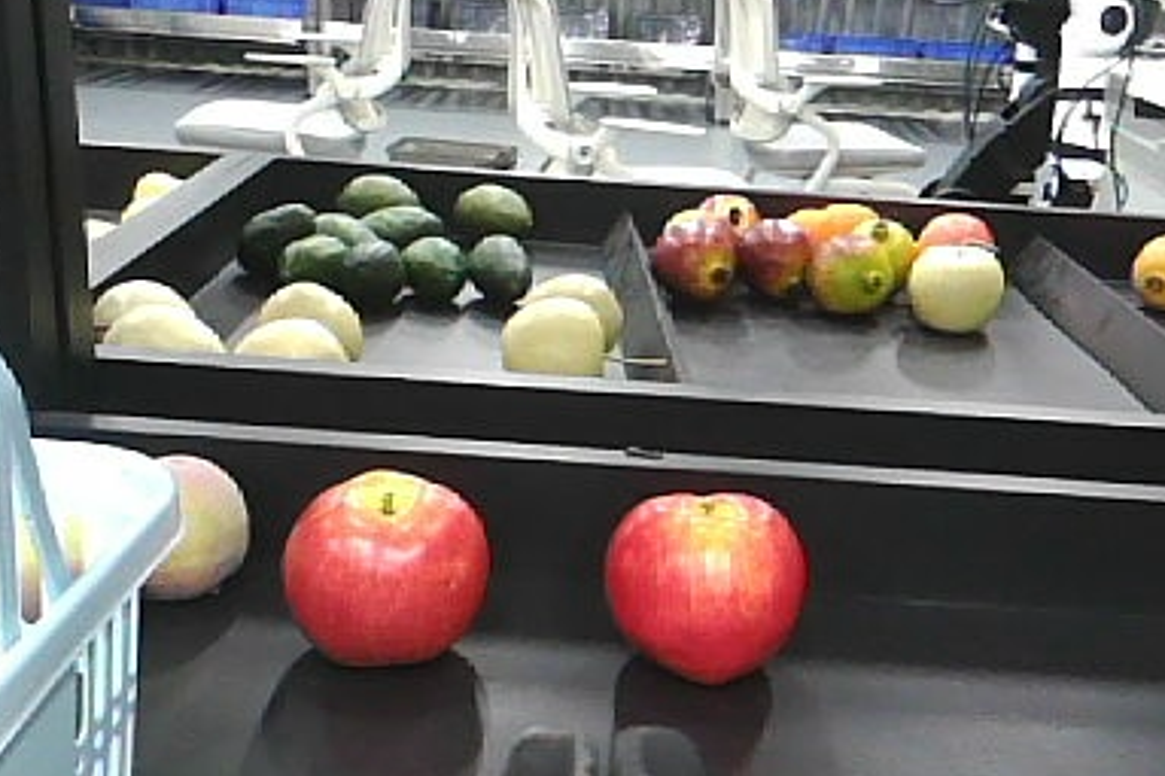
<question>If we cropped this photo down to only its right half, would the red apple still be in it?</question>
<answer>no</answer>
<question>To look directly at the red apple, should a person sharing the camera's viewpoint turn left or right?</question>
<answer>left</answer>
